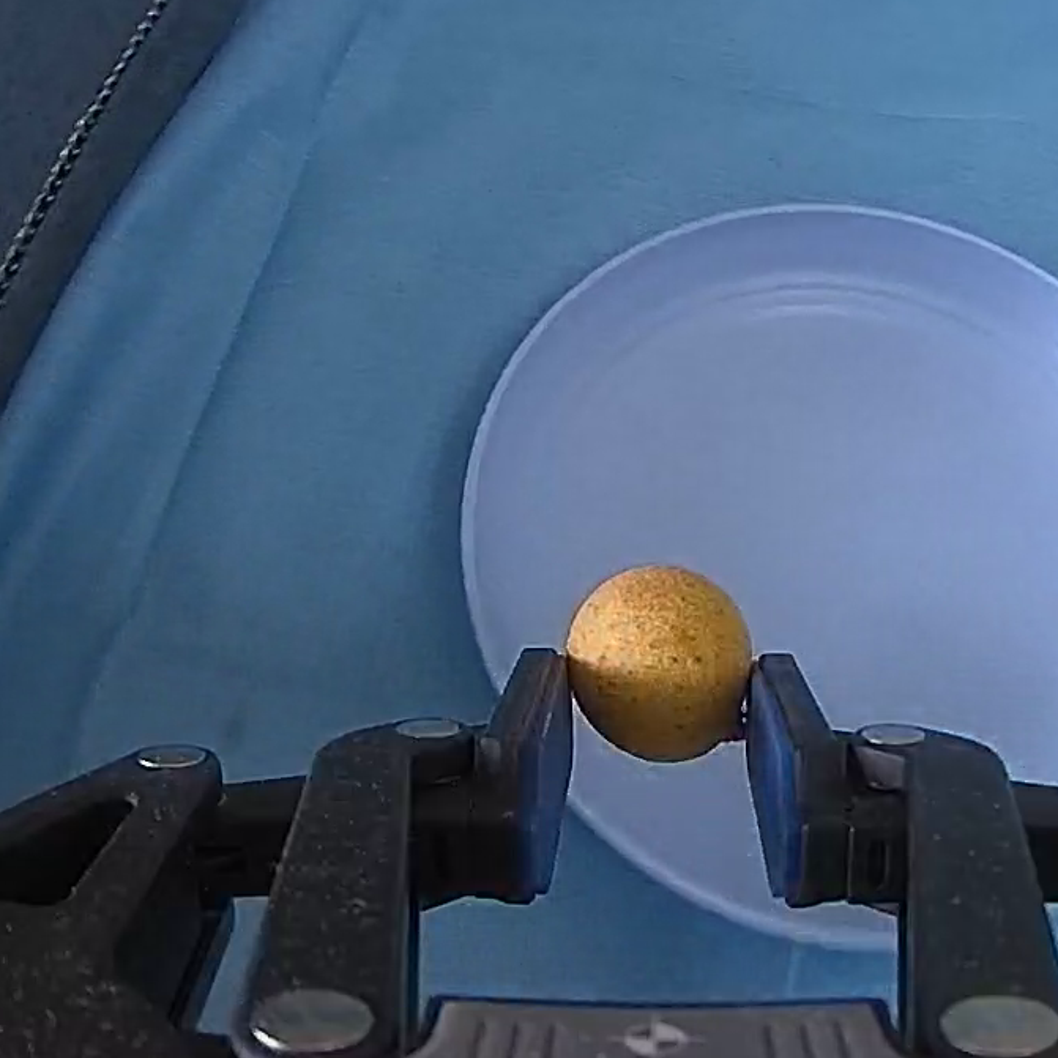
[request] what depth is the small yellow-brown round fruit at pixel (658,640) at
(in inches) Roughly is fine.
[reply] About 6 inches from the camera.
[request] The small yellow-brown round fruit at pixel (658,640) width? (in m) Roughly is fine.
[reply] It measures about 0.02 meters.
